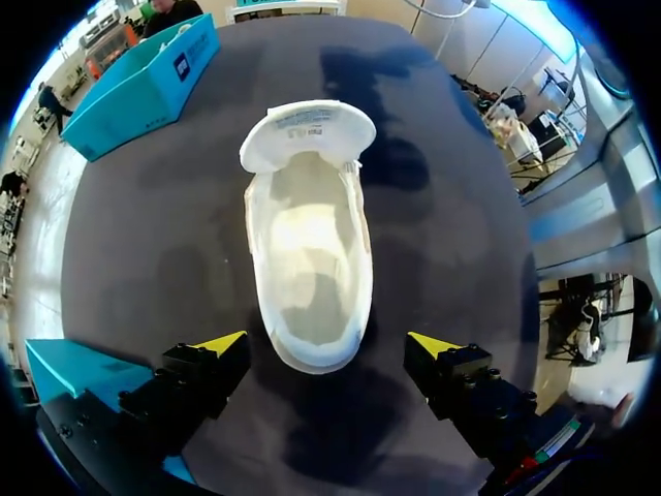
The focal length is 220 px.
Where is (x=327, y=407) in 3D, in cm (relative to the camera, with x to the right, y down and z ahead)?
(-0.1, 17.7, 20.5)

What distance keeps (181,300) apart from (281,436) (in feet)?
0.676

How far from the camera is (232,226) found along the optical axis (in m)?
0.241

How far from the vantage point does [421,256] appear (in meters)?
0.253

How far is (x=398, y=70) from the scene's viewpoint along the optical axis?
13.74 inches

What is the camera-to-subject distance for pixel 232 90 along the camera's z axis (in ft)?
0.973

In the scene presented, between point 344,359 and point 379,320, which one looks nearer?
point 344,359

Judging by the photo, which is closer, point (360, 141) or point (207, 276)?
point (360, 141)

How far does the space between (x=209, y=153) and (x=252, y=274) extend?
194 millimetres

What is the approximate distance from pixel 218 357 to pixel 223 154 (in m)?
0.284

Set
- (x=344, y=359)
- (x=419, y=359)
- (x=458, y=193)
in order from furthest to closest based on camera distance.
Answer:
(x=458, y=193) → (x=344, y=359) → (x=419, y=359)

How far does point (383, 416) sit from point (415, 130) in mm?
422

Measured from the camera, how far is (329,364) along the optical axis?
108 mm

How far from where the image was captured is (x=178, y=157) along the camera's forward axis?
257 millimetres

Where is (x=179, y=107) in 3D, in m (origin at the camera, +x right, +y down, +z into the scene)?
(-0.279, -0.271, 0.267)

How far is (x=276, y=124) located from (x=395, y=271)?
0.666 ft

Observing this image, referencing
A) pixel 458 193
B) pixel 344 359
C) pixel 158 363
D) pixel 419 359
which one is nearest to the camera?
pixel 419 359

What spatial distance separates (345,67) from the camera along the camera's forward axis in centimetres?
33.3

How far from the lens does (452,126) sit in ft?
1.045

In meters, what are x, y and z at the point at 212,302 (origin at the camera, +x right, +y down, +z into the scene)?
(-0.133, 0.056, 0.220)

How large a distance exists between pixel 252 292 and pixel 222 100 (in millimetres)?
342

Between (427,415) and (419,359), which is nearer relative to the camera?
(419,359)

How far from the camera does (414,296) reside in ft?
0.793
